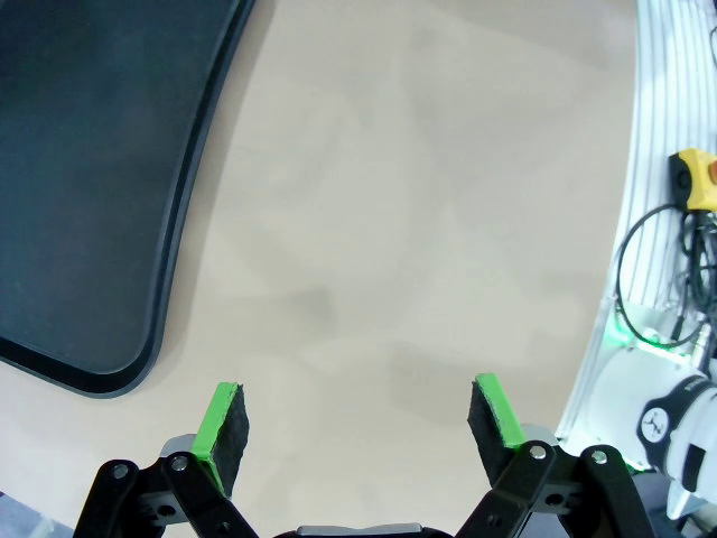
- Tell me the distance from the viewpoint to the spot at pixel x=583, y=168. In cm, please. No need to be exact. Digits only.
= 27
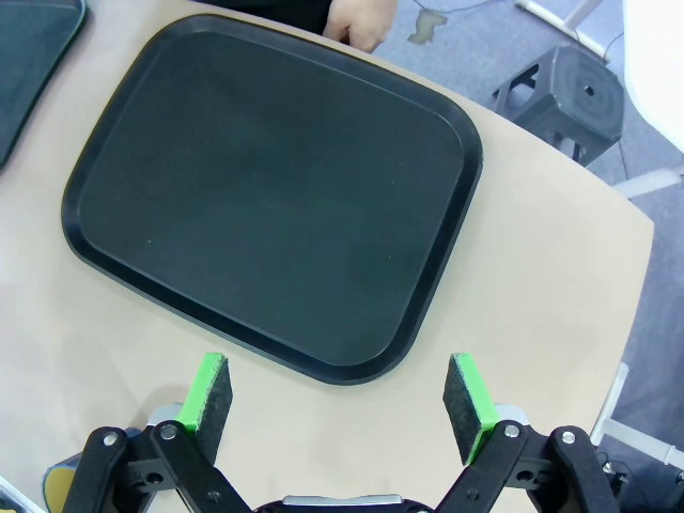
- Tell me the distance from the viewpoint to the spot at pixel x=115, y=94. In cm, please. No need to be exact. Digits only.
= 30
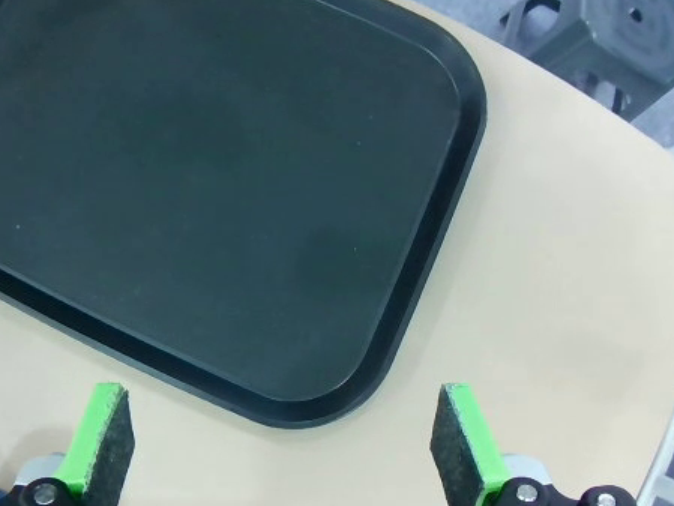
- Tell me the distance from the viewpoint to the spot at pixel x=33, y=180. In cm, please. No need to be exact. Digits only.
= 30
